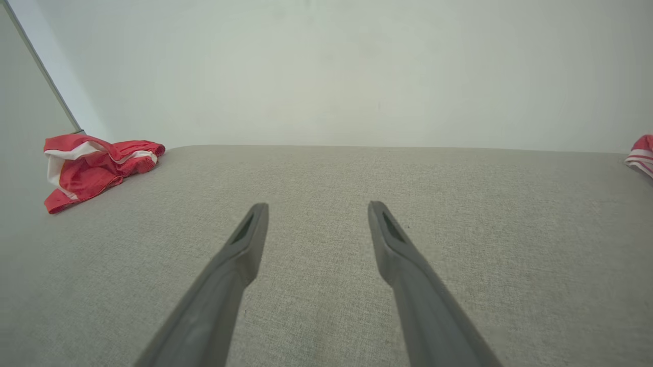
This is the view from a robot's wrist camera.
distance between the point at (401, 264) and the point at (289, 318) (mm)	132
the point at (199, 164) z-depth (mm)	454
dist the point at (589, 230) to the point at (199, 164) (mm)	528
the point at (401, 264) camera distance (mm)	78
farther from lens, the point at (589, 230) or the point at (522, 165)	point at (522, 165)
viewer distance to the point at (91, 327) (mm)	204
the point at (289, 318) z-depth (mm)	181
